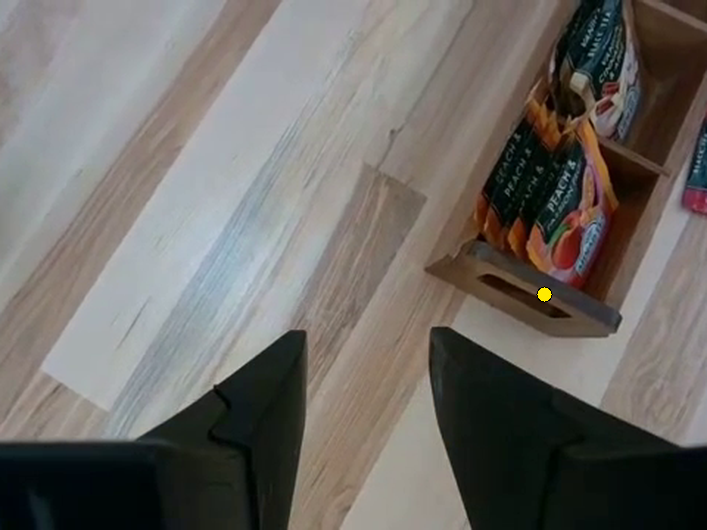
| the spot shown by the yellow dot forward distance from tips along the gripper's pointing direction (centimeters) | 8 |
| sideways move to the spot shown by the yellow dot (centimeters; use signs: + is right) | 8 |
